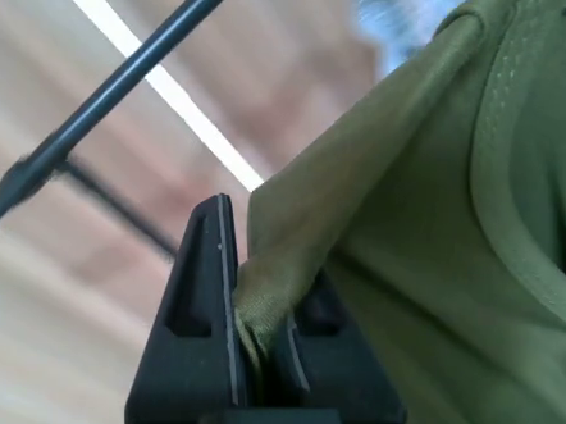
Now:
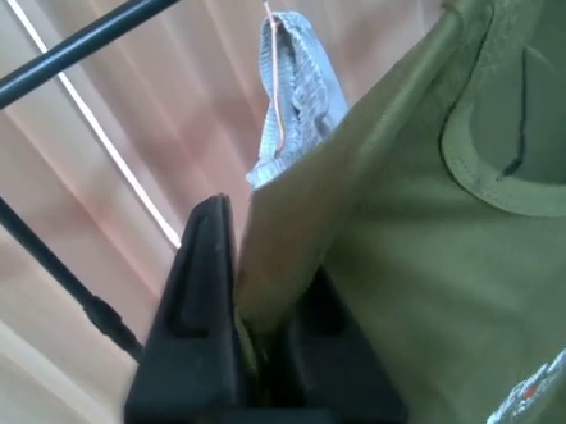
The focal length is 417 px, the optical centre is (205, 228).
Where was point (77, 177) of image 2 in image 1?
[176, 165]
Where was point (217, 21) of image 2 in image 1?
out of view
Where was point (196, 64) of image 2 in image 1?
[279, 23]
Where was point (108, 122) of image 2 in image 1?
[197, 104]
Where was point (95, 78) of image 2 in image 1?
[179, 62]
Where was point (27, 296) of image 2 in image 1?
[146, 286]
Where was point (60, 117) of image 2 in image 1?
[152, 109]
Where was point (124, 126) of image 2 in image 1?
[214, 105]
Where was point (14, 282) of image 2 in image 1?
[132, 274]
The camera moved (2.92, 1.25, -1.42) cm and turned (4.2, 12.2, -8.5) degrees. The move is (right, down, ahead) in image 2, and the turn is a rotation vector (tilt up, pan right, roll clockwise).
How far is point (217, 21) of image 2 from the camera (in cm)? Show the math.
In image 1: out of view, so can't triangulate
Estimated depth ≈ 63.0 cm
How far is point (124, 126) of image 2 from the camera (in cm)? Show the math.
In image 1: (214, 105)
Lens distortion: small
Without the rotation = (214, 105) rotated by (-4.2, -12.2, 8.5) degrees = (141, 132)
Parallax in x = 141 - 124 = 17 px
Pixels from centre = 141 - 205 = -64 px
Depth = (focal length * move right - pixels from centre * move ahead) / parallax = (417 * 2.92 - (-64) * (-1.42)) / 17 = (1217.64 - 90.88) / 17 = 1126.76 / 17 = 66.3 cm
